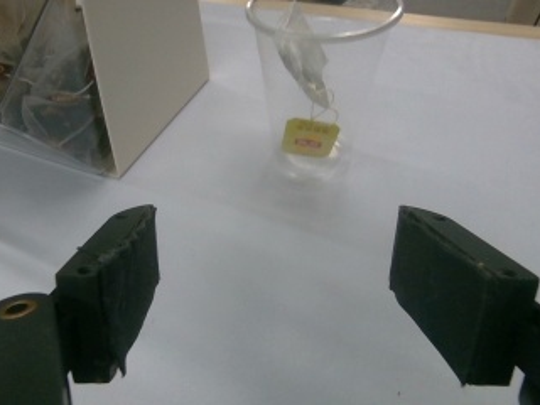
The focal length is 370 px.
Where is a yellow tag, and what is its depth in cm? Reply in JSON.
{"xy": [311, 135], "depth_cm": 19.6}
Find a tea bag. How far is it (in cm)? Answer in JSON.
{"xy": [302, 53], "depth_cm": 15.7}
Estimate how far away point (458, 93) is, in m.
0.269
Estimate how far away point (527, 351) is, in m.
0.064
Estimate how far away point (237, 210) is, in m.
0.214
